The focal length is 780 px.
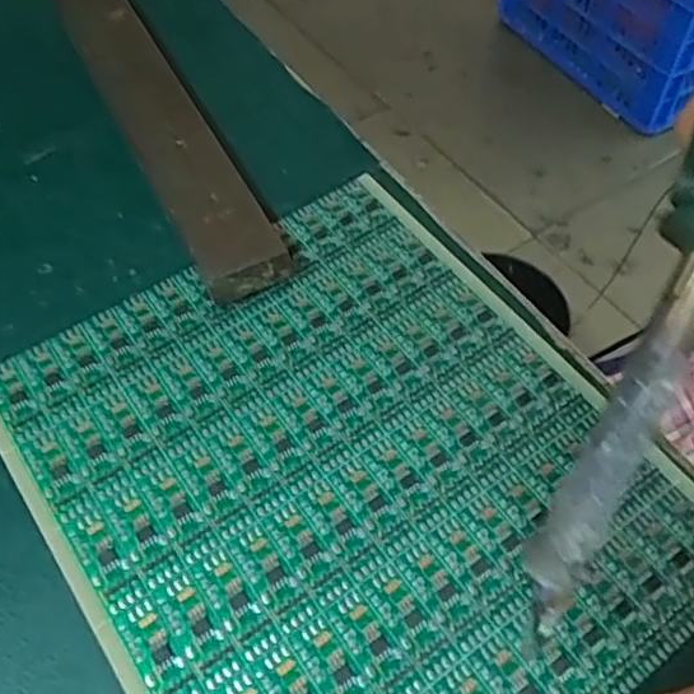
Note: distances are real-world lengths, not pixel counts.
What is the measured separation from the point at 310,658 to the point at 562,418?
0.349 feet

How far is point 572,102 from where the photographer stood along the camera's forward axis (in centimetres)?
162.1

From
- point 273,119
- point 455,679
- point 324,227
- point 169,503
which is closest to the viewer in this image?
point 455,679

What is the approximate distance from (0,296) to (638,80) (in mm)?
1500

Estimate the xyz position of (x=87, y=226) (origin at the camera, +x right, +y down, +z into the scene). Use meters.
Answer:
(-0.099, -0.046, 0.297)

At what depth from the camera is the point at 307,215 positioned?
0.297m

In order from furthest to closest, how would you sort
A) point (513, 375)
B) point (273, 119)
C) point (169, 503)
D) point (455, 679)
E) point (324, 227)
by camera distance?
point (273, 119)
point (324, 227)
point (513, 375)
point (169, 503)
point (455, 679)

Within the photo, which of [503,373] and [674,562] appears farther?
[503,373]

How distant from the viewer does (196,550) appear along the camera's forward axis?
0.226 meters

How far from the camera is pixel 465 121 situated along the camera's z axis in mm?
1601

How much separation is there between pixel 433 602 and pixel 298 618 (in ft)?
0.123

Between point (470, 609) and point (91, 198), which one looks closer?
point (470, 609)

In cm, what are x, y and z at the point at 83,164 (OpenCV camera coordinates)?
(-10.6, -7.3, 31.4)

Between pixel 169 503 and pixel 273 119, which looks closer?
pixel 169 503

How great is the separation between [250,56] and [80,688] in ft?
0.854

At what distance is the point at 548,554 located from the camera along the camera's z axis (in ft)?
0.580

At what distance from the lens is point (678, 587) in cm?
21.8

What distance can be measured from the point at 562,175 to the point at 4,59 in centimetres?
129.7

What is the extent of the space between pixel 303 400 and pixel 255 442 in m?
0.021

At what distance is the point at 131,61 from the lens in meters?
0.320

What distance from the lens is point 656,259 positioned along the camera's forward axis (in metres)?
1.345

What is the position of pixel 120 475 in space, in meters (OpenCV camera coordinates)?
(-0.069, 0.039, 0.238)

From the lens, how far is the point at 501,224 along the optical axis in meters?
1.388
